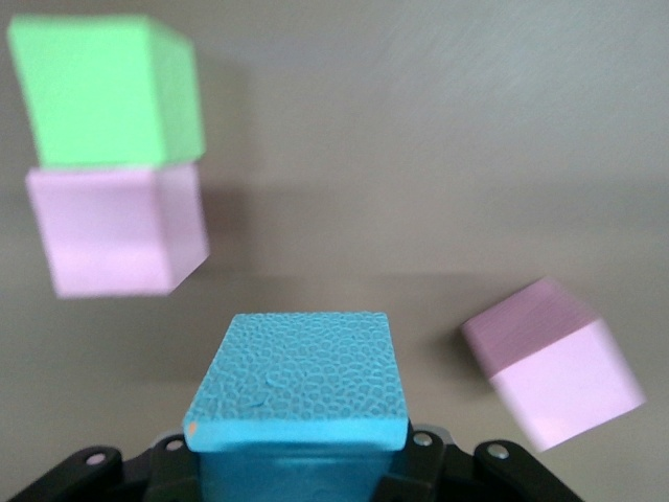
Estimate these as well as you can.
Query: In the robot's view, is the purple block located at <123, 234> narrower than 10 centimetres? Return a boolean.
Result: true
Query: Considering only the vertical axis of the image, is the blue block located at <296, 382> down or up from the green cube located at <108, 81>?
Result: down
Query: If the robot picked up the purple block located at <123, 234>, would it need to carry it left or right to reach the blue block located at <296, 382>?
Result: right
